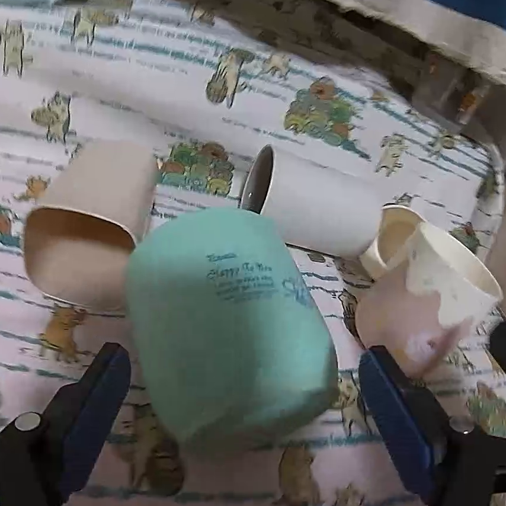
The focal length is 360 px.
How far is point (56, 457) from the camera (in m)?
0.063
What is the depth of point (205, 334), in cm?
12.4
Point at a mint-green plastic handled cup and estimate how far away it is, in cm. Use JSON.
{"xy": [231, 336], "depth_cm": 12.2}
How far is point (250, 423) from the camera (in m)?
0.114
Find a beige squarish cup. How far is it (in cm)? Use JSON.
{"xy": [87, 271], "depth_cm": 22.0}
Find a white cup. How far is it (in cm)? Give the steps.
Position in the image: (324, 210)
Edges: (296, 246), (326, 167)
Span in pixels = √((326 - 296)² + (246 - 167)²) = 85 px
True span ≈ 7.1 cm
Depth = focal length × true span / span in pixels = 360 × 7.1 / 85 = 30.1 cm
